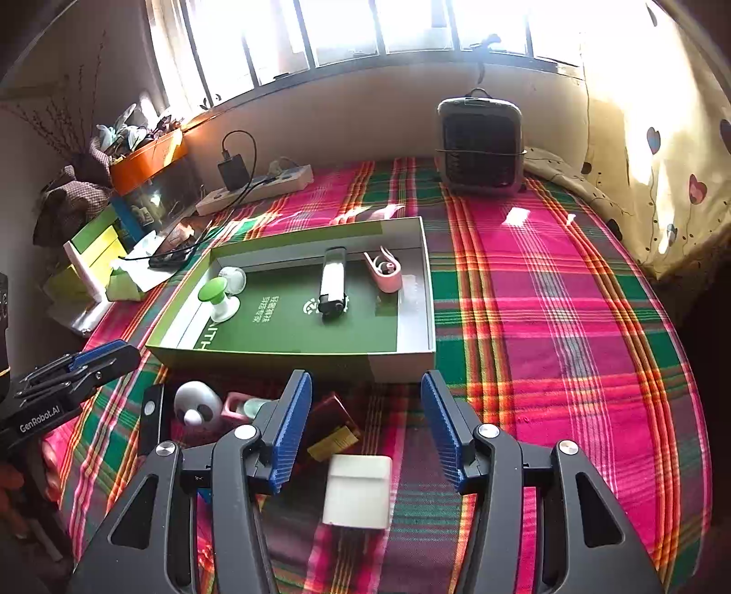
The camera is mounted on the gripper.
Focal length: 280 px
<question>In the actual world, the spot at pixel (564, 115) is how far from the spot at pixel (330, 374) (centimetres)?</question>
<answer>59 cm</answer>
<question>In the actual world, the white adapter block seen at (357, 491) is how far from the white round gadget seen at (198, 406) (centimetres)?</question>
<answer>12 cm</answer>
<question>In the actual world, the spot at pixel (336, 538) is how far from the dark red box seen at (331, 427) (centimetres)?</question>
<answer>7 cm</answer>
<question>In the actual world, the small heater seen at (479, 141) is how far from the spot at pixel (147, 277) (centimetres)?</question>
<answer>49 cm</answer>
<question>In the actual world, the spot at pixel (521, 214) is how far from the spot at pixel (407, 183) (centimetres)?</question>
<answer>18 cm</answer>
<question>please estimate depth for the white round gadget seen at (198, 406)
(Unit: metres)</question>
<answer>0.16 m</answer>
